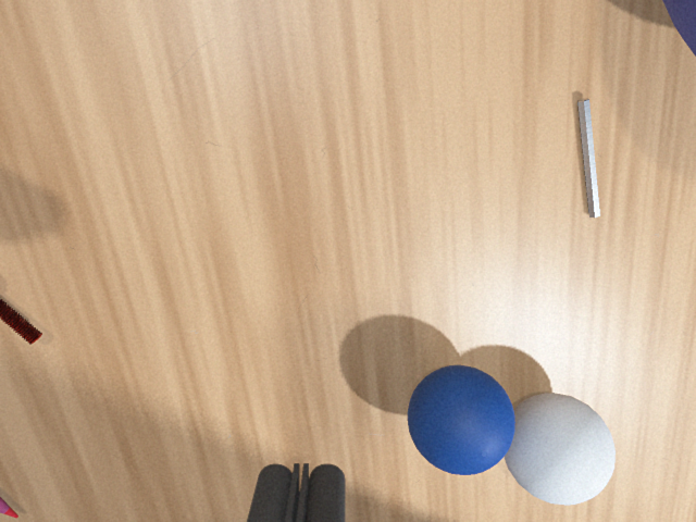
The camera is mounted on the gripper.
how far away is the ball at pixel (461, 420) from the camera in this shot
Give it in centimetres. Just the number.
18.1
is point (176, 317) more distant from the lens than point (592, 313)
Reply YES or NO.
NO
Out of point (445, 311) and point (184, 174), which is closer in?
point (184, 174)
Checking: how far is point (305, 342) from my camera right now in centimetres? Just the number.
19.6
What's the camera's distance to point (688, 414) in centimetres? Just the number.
26.0
